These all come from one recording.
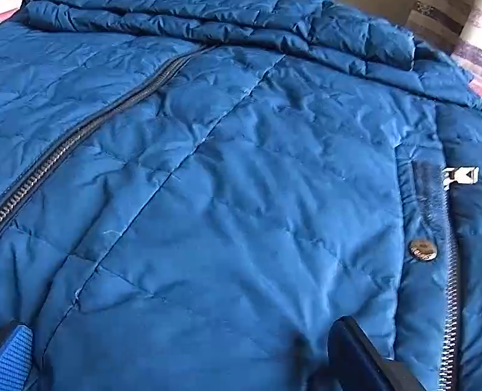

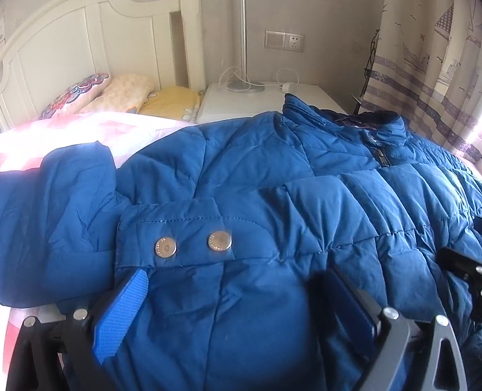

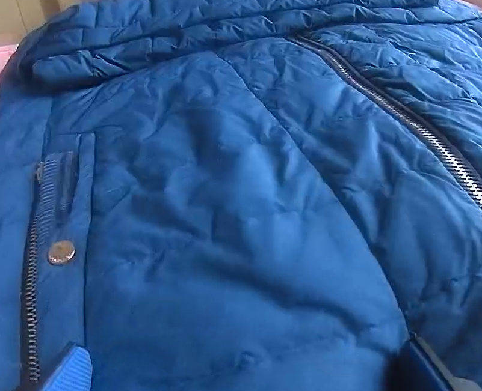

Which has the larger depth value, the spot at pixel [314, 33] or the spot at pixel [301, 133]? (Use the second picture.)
The spot at pixel [314, 33].
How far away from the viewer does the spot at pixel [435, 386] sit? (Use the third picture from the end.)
0.11 m.
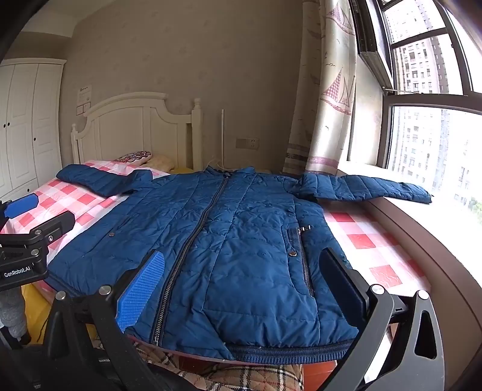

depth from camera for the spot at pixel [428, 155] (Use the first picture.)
0.22 m.
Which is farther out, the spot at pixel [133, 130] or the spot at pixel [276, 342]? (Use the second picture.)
The spot at pixel [133, 130].
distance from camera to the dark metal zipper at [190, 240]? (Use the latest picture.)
0.29 m.
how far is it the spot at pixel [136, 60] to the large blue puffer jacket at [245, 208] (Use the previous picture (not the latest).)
0.20 m.
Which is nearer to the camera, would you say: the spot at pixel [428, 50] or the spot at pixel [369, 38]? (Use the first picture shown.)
The spot at pixel [369, 38].
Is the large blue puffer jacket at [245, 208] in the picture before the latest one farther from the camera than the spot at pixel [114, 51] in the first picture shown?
No.
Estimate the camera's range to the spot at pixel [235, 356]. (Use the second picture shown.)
0.08 m.
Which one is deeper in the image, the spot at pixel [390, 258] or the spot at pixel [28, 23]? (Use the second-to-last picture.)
The spot at pixel [28, 23].
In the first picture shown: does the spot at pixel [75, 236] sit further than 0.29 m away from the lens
No.
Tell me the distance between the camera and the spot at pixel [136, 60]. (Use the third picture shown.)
0.27 m.
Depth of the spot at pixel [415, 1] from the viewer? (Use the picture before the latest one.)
0.32 m.
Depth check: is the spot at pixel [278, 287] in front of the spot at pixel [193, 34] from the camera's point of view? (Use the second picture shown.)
Yes.
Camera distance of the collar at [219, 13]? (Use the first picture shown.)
0.32 m.
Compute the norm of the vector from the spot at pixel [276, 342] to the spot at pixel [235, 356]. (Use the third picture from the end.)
0.02 m.
